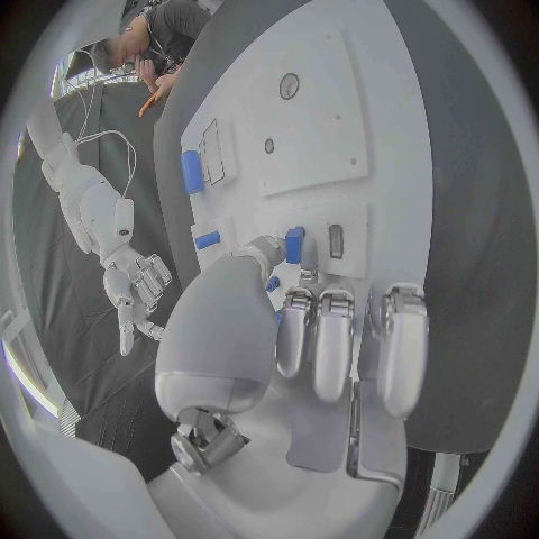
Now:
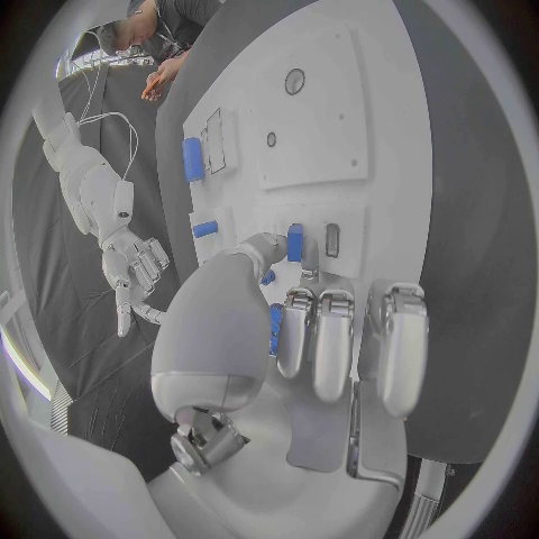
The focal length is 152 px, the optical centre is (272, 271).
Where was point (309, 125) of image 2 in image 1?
[306, 128]
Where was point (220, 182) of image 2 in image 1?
[220, 192]
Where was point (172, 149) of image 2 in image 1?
[170, 164]
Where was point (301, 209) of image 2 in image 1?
[303, 213]
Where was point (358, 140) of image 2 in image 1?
[356, 139]
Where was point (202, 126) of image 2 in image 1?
[199, 138]
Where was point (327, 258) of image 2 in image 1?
[330, 260]
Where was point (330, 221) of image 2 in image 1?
[333, 222]
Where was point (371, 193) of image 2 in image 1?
[371, 191]
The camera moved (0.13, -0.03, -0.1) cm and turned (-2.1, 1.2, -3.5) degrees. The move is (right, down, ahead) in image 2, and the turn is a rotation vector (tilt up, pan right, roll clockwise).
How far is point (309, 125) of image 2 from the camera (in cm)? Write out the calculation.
Same point in image 1: (306, 128)
Lens distortion: too large to triangulate
Depth ≈ 9.9 cm
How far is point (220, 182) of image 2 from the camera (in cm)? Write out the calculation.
Same point in image 1: (220, 192)
Lens distortion: too large to triangulate
Depth ≈ 20.9 cm
